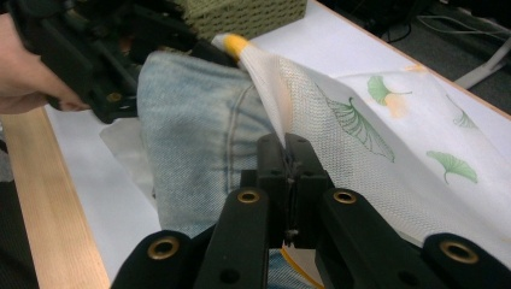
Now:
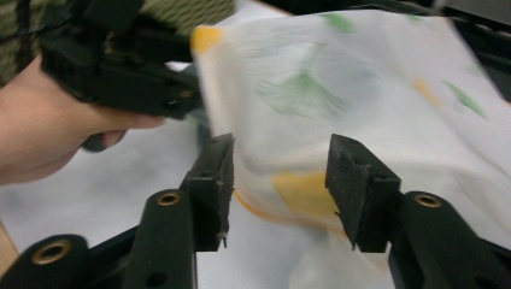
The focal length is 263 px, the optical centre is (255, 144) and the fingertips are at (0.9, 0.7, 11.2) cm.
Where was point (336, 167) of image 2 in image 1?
[420, 257]
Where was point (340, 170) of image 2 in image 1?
[421, 258]
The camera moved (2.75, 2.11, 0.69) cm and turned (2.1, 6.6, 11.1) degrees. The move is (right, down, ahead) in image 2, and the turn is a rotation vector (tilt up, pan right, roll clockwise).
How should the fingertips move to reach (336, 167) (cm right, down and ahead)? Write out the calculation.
Same point in image 1: (420, 257)
Lens distortion: small
Corrected for the turn = (420, 257) rotated by (-2.1, -6.6, -11.1) degrees = (401, 231)
Disparity in x = 401 - 336 = 65 px
Pixels from centre = 401 - 255 = 146 px
Depth = (focal length × move right - pixels from centre × move ahead) / disparity = (263 × 2.75 - 146 × 0.69) / 65 = (723.25 - 100.74) / 65 = 622.51 / 65 = 9.6 cm
Right of the camera = (x - centre x) × depth / focal length = (336 - 255) × 9.6 / 263 = 3.0 cm
Down from the camera = (y - centre y) × depth / focal length = (167 - 144) × 9.6 / 263 = 0.8 cm
Offset = (right, down, depth) - fingertips = (3.0, 0.8, 9.6) - (0.9, 0.7, 11.2) = (2.1, 0.1, -1.6) cm
Between the fingers? maybe
